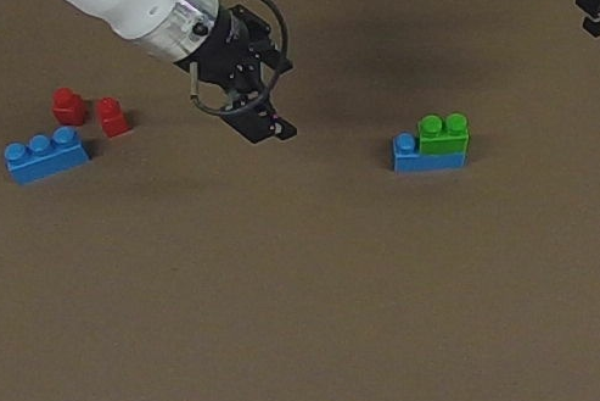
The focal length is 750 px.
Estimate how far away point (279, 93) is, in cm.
109.8
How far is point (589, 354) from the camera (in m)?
0.882
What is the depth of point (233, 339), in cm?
88.4
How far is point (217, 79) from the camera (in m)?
0.744
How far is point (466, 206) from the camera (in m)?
0.993
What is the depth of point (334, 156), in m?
1.038
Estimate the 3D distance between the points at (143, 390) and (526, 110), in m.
0.626
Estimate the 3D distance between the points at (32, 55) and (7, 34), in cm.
5.9
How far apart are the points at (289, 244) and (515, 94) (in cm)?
40.2
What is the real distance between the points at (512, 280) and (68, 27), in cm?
77.1
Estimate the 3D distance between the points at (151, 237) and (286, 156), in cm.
20.6
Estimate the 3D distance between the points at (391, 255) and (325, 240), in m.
0.087
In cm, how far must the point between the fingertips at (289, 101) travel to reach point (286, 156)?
19.6
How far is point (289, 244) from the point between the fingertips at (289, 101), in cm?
20.7
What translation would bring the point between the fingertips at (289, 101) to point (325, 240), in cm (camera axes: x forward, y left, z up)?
10.8, -3.5, -17.7
